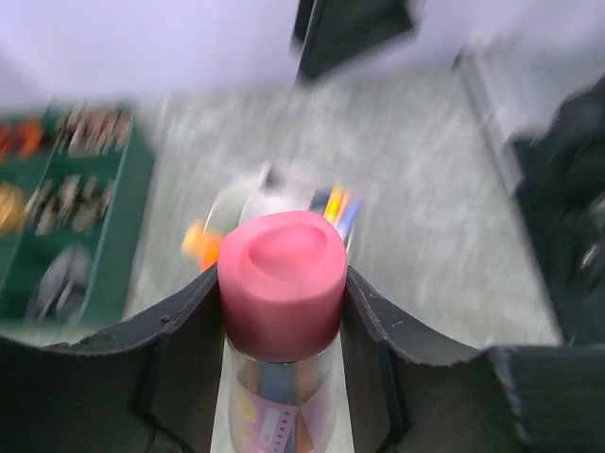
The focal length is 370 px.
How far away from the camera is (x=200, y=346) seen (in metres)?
0.100

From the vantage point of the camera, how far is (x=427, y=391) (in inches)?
1.92

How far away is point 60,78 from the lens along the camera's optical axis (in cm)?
61.2

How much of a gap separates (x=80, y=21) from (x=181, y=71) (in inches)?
5.86

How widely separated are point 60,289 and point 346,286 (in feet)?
1.253

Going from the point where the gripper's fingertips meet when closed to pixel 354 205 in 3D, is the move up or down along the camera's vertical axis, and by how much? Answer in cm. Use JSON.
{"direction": "up", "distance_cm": 4.1}

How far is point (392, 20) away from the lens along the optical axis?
21.8 cm

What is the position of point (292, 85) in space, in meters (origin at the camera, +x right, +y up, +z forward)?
(-0.014, 0.237, 0.608)

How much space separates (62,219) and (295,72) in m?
0.402

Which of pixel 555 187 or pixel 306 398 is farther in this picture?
pixel 555 187

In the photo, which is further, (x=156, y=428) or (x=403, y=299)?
(x=403, y=299)

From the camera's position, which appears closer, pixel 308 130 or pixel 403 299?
pixel 403 299

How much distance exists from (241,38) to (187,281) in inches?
14.45

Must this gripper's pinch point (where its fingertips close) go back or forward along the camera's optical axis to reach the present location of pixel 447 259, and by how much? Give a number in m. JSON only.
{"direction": "forward", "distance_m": 0.291}

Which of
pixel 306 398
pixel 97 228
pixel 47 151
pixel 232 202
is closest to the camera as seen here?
pixel 306 398

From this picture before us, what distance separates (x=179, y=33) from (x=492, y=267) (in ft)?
1.763

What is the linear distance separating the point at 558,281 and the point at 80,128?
2.082 feet

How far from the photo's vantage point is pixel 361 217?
0.479 metres

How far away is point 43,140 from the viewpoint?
1.711 feet

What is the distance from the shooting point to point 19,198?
0.466 meters

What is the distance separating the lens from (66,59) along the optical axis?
0.580 m

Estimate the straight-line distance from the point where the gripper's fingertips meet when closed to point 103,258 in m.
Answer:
0.318

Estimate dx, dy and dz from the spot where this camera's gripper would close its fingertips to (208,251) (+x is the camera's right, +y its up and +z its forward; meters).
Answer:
(-0.078, -0.003, 0.187)

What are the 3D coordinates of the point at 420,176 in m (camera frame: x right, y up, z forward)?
(0.160, 0.070, 0.498)

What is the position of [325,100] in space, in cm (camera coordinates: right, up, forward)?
(3.9, 20.3, 58.4)

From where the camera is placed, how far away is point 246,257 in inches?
4.53

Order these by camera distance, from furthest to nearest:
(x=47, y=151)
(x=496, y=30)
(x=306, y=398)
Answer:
(x=496, y=30)
(x=47, y=151)
(x=306, y=398)
